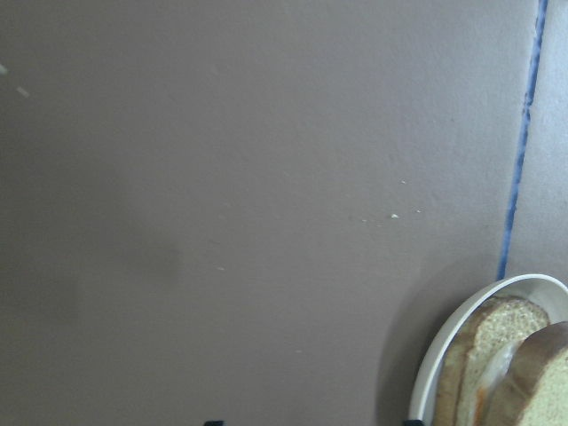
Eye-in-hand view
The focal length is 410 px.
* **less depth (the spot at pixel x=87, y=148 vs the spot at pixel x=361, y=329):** The spot at pixel x=87, y=148.
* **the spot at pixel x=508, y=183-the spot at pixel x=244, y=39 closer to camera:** The spot at pixel x=244, y=39.
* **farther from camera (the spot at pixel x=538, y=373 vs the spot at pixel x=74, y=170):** The spot at pixel x=538, y=373.
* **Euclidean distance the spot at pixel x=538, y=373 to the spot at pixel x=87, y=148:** 288 mm.
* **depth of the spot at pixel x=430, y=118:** 290 mm.
